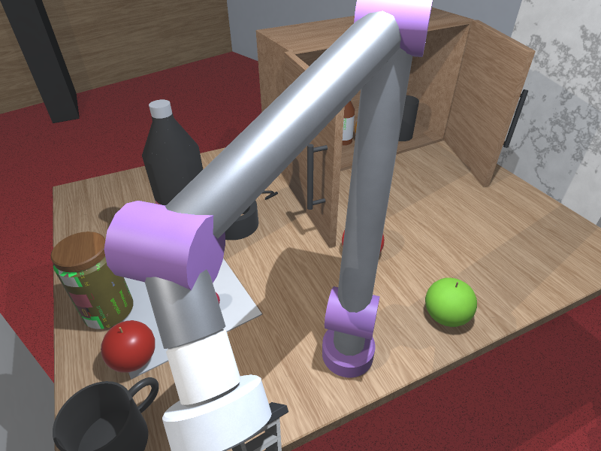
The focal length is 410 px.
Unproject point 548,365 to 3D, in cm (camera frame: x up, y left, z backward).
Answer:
(-51.8, -91.5, -150.7)

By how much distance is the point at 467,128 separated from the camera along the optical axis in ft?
3.329

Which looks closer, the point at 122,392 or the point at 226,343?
the point at 226,343

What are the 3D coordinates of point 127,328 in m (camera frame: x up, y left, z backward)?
(-0.148, 0.249, -0.585)

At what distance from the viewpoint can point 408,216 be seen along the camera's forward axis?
2.922 ft

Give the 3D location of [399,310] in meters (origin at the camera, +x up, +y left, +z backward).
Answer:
(-0.145, -0.168, -0.693)

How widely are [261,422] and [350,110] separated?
2.976ft

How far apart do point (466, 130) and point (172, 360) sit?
952 millimetres

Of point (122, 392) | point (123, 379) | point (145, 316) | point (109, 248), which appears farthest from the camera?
point (145, 316)

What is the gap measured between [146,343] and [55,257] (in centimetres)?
17.9

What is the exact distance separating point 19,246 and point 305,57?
1.835 metres

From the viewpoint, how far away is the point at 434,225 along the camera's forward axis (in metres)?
0.866

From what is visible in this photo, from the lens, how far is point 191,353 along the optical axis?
277 mm

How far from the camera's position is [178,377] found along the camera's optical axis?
11.05 inches

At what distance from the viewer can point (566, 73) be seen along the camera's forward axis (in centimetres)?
124.5

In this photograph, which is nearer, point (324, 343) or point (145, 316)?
point (324, 343)

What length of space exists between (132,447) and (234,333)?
21.3cm

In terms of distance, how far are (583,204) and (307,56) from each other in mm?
1010

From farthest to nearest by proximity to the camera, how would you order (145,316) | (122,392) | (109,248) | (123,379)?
(145,316)
(123,379)
(122,392)
(109,248)

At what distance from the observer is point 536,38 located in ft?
4.264

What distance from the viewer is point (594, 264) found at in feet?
2.538

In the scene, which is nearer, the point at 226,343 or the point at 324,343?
the point at 226,343

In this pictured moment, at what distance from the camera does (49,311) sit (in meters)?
1.720
